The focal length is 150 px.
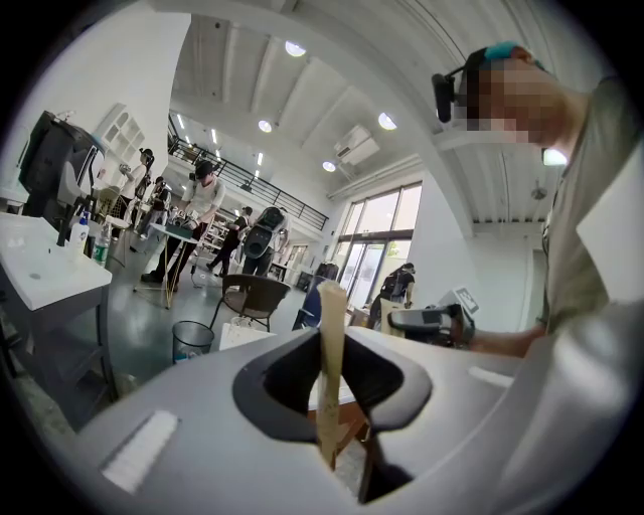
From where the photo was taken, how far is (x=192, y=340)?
679mm

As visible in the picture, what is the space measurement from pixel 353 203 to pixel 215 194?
5.591m

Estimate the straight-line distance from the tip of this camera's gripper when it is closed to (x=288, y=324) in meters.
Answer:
2.321

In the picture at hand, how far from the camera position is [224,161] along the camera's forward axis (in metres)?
4.523

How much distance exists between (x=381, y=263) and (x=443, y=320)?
4.063m

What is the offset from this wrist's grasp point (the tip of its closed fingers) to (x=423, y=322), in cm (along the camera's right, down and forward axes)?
(13.9, 4.5, 8.4)

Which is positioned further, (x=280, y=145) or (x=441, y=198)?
(x=280, y=145)

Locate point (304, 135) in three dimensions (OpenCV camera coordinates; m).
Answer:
(-0.778, -4.629, 4.827)

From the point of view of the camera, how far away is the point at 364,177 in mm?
4878

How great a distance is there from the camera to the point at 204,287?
74.22 inches

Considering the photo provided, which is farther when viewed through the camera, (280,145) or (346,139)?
(280,145)

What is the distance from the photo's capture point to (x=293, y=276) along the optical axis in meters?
5.930

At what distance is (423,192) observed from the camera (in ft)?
10.662

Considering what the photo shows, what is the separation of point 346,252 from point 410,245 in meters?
2.393

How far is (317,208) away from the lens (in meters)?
6.529

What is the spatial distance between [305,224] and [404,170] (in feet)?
13.769

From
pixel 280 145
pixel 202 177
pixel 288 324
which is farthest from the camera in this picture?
pixel 280 145

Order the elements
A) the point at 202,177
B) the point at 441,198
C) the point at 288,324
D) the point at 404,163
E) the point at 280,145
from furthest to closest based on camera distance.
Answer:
the point at 280,145 → the point at 404,163 → the point at 441,198 → the point at 288,324 → the point at 202,177

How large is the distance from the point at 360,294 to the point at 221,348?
417.0cm

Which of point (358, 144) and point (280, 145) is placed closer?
point (358, 144)

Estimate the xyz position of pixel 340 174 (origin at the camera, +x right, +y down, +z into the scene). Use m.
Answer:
(0.658, -3.469, 5.890)

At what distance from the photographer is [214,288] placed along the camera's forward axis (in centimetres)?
203.8

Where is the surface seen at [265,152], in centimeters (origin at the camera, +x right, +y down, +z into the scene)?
(-234.0, -411.2, 503.6)

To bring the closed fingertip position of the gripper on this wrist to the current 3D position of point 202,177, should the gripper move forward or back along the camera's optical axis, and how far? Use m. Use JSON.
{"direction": "forward", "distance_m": 1.074}

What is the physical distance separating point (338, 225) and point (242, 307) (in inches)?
211.81

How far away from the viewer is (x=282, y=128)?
4666mm

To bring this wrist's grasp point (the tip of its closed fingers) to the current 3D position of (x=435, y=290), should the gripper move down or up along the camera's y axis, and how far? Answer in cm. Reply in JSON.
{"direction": "down", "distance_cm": 54.8}
